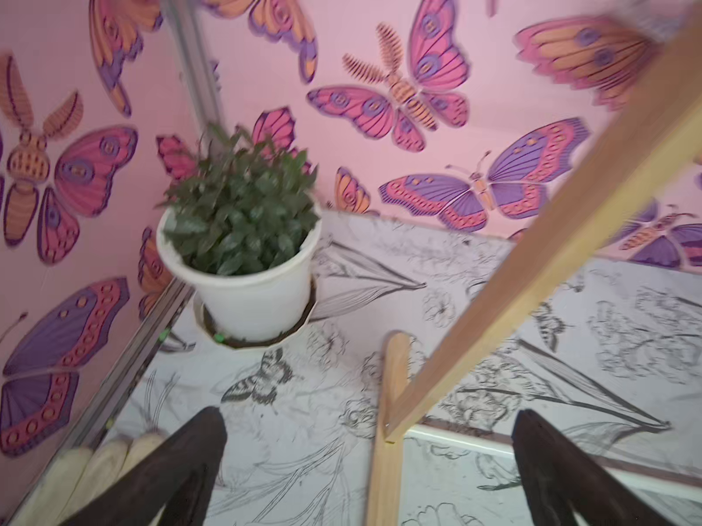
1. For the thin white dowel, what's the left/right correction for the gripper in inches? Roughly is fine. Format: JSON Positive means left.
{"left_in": -12}
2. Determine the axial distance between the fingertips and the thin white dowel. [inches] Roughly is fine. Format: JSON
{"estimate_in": 5}
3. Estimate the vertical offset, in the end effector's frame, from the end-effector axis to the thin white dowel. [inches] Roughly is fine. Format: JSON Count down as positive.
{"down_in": 10}
